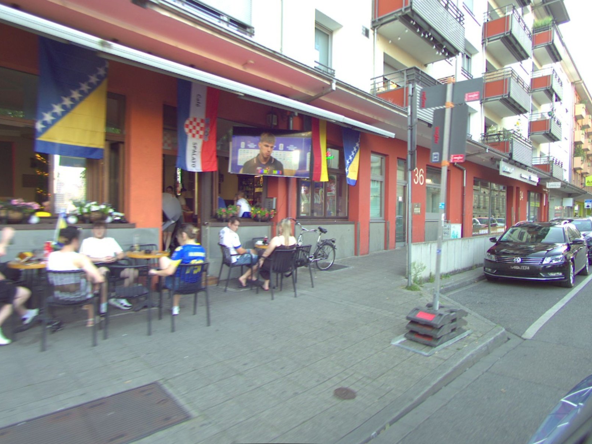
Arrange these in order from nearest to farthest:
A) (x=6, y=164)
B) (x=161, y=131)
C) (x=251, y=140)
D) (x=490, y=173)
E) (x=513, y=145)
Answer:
(x=161, y=131)
(x=251, y=140)
(x=6, y=164)
(x=513, y=145)
(x=490, y=173)

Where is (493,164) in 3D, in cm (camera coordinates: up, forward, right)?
(285, 1928, 1006)

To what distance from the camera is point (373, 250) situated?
11.4 metres

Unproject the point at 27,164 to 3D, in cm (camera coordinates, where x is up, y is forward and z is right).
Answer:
(180, 1141, -866)

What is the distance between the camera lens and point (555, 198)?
123 feet

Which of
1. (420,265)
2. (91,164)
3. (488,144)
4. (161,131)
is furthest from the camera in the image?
(488,144)

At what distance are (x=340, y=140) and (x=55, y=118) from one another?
6.85 metres

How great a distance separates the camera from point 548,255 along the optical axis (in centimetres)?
861

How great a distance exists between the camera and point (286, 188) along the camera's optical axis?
333 inches

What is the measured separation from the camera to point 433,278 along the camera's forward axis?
8.66m

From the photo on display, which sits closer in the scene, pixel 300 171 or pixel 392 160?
pixel 300 171

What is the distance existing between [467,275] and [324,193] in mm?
4055

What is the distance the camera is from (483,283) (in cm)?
908

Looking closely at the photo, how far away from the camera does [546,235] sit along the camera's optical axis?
11.2 m

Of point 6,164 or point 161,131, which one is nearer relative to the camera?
point 161,131

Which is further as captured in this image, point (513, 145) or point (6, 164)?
point (513, 145)

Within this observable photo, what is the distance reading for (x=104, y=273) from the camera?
4.07m

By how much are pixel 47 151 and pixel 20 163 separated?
8.50m

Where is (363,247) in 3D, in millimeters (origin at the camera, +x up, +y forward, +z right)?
(-718, 10880, 1964)

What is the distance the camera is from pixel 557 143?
3362 centimetres

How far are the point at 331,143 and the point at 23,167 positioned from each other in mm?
9827

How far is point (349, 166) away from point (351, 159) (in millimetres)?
201

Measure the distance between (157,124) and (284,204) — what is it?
3.27m
